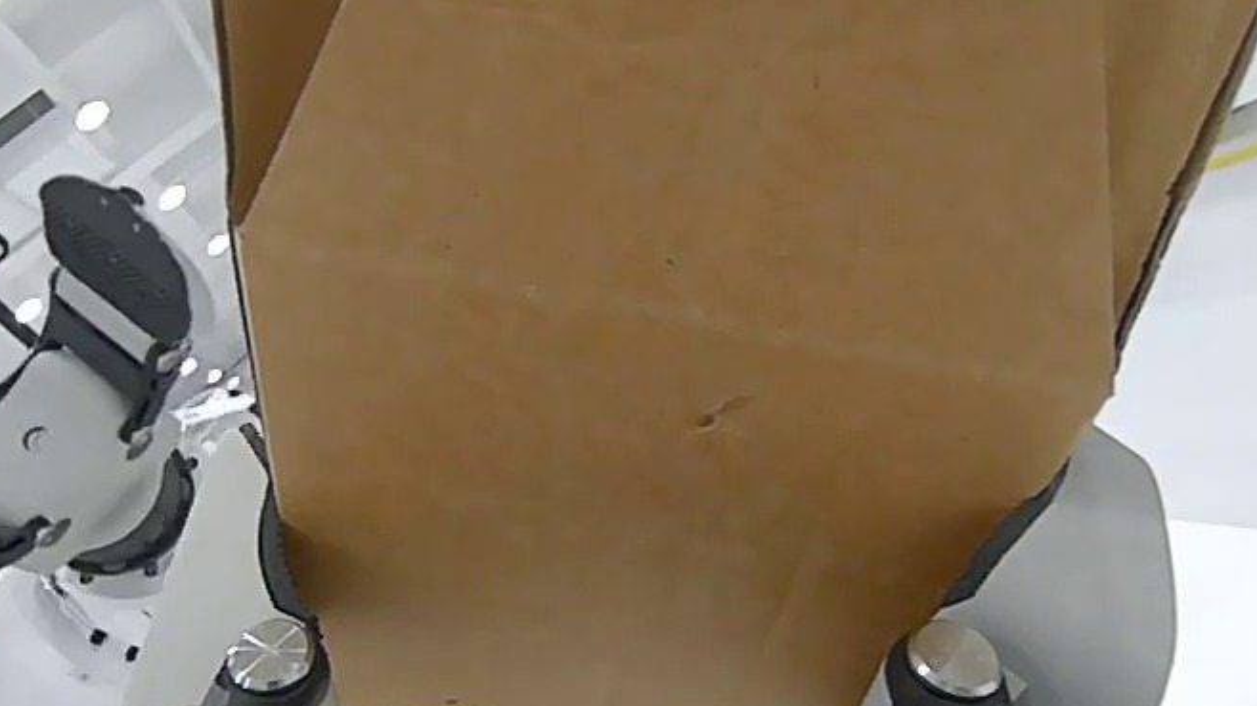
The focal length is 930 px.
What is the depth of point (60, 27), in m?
4.292
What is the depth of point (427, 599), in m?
0.110
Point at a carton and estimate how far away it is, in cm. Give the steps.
Location: (710, 194)
Endpoints: (230, 162), (1241, 65)
Span in the image = √((1241 − 230)² + (162 − 65)²) = 1016 px
Physical span ≈ 9.7 cm
Depth = focal length × physical span ÷ span in the image = 930 × 9.7 ÷ 1016 = 8.9 cm
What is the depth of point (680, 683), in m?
0.113
